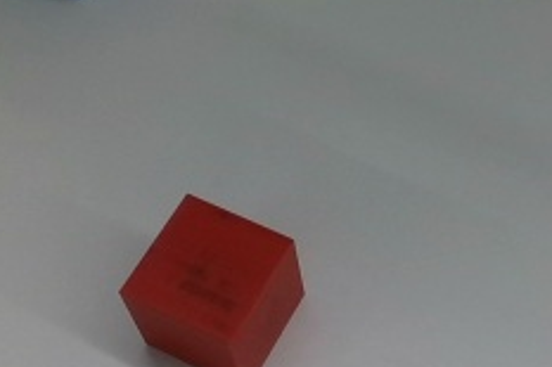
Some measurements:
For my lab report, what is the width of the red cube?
6.4 cm
